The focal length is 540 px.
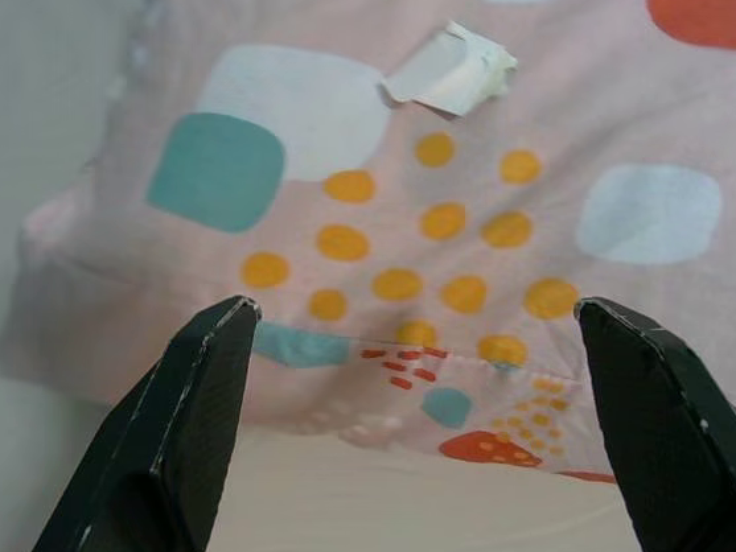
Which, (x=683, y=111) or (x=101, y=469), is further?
(x=683, y=111)

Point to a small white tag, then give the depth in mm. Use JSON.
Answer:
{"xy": [451, 66], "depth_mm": 193}

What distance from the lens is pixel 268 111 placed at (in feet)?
0.682

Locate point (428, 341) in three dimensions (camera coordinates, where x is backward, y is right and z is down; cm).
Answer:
(-19.4, 2.2, 2.3)

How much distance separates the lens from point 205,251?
0.214 m

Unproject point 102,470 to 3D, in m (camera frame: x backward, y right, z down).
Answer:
(-0.067, -0.033, 0.024)

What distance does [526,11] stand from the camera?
19.3 centimetres

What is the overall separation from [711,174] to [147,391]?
0.618ft

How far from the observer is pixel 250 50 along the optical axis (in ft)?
0.689

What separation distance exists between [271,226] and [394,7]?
9.7 centimetres

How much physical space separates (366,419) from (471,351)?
46 millimetres

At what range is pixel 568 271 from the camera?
0.625 feet

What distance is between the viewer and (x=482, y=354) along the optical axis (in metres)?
0.189

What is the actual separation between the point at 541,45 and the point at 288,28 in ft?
0.318

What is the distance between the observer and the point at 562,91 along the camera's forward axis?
188 millimetres

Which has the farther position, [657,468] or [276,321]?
[276,321]

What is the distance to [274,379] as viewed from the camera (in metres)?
0.200

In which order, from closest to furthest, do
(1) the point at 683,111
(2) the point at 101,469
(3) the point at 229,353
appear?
(2) the point at 101,469 < (3) the point at 229,353 < (1) the point at 683,111
